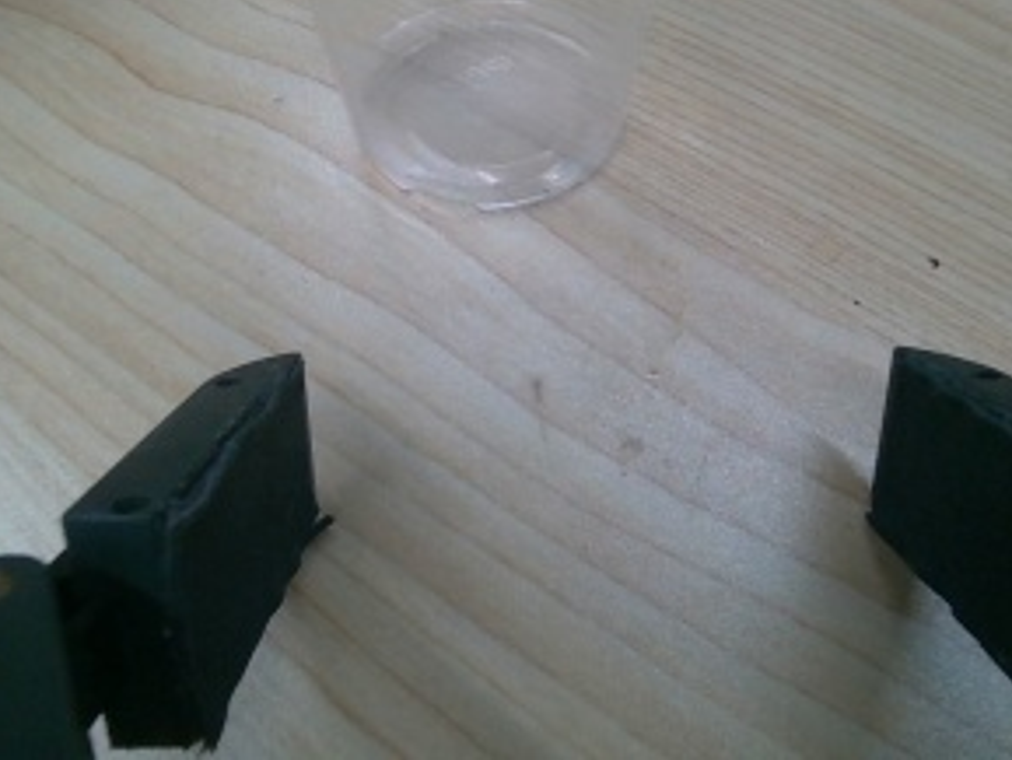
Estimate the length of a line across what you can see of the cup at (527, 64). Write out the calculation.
Real size ≈ 4.5 cm
Edges: (334, 64), (635, 64)
Size in the image = 635 - 334 = 301 px
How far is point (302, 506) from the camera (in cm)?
8.9
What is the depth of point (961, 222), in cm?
12.5
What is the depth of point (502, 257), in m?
0.122
